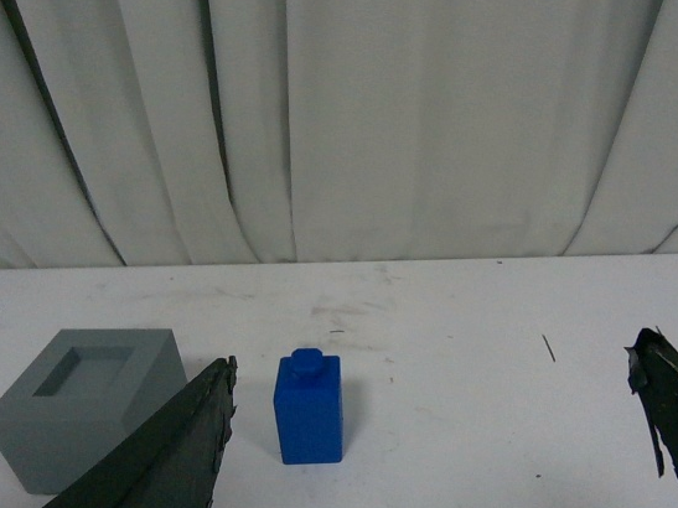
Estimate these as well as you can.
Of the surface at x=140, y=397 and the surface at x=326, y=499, the surface at x=326, y=499 is lower.
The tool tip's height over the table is 25.7 cm.
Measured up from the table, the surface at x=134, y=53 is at 26.0 cm.
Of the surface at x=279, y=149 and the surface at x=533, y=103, the surface at x=533, y=103 is higher.
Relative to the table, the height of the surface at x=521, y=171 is 12.6 cm.
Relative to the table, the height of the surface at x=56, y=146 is 16.8 cm.
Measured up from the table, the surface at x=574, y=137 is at 16.4 cm.
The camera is 32.7 cm above the table.
